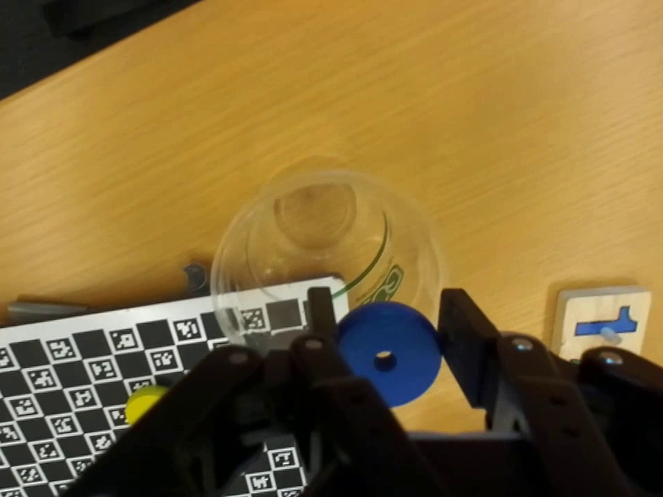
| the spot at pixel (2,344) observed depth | 30 centimetres |
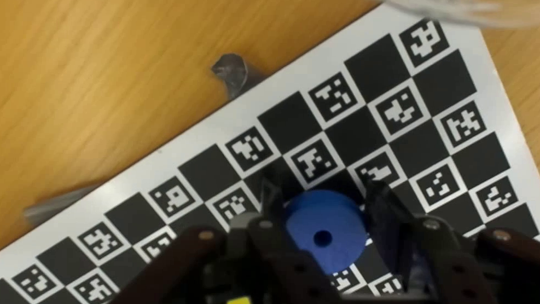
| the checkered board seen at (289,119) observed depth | 17 centimetres |
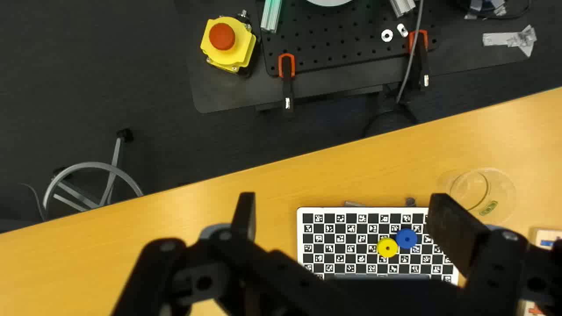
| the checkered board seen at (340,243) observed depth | 61 centimetres |
